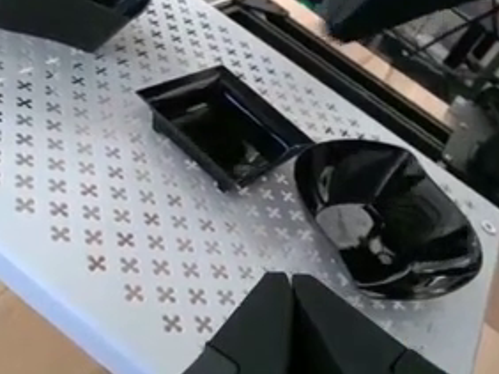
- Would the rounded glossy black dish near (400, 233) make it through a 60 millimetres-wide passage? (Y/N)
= N
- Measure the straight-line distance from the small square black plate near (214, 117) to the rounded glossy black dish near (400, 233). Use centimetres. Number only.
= 9.7
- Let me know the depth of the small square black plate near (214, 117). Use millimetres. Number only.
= 264
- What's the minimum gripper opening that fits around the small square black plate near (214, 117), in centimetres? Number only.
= 6.0
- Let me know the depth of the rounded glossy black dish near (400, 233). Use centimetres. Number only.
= 24.3
